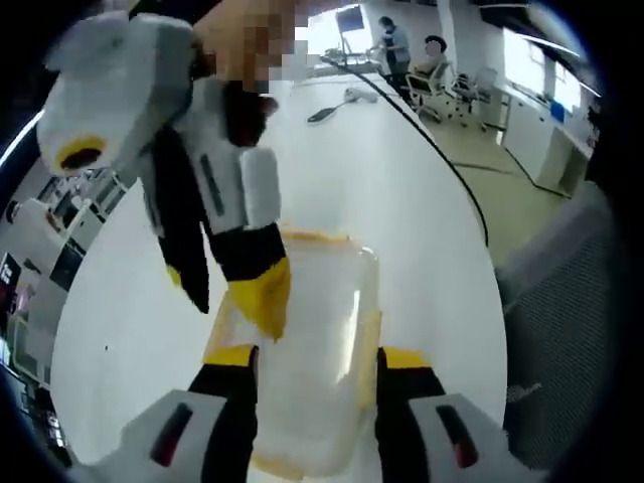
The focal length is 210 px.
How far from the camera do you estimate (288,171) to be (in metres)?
0.38

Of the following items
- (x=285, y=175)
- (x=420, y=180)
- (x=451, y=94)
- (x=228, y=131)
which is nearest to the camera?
(x=228, y=131)

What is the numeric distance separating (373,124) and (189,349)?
1.962 ft

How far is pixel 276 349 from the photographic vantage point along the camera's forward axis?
19.4cm

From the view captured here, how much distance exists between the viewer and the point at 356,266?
0.24 metres

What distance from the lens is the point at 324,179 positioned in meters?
0.34

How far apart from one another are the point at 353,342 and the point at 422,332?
0.07m

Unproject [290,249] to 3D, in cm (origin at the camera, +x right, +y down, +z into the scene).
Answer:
(-3.6, 0.0, 26.7)

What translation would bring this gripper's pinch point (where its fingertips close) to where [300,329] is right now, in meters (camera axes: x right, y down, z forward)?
(-0.016, 0.030, 0.079)

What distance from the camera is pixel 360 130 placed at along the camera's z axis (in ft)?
1.48

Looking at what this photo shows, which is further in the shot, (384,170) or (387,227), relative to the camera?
(384,170)

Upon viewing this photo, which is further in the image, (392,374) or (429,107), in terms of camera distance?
(429,107)

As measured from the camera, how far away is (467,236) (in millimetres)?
228

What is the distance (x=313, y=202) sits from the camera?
0.31m

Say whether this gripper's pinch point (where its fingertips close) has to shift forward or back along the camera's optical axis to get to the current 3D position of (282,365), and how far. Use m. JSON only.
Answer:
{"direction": "forward", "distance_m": 0.058}

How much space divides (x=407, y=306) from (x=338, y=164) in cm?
27.7

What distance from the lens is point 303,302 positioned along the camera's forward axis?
0.725 feet

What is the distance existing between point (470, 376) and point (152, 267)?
492mm

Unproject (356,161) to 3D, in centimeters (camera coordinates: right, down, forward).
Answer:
(6.9, -16.1, 36.4)

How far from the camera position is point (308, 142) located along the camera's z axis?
0.45 metres

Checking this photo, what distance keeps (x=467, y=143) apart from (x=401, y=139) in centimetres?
241.8

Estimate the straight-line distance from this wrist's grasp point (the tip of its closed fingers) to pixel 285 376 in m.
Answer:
0.09

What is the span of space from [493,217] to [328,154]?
1.57m

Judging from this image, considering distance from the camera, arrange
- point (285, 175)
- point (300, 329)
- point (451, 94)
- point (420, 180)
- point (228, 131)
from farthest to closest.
1. point (451, 94)
2. point (285, 175)
3. point (420, 180)
4. point (300, 329)
5. point (228, 131)

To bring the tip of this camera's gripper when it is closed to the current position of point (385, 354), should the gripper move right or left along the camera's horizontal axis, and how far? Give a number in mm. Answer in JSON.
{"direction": "right", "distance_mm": 36}

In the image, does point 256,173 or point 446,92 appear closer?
point 256,173

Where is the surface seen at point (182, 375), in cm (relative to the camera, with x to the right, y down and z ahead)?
(-16.5, 15.2, 18.3)
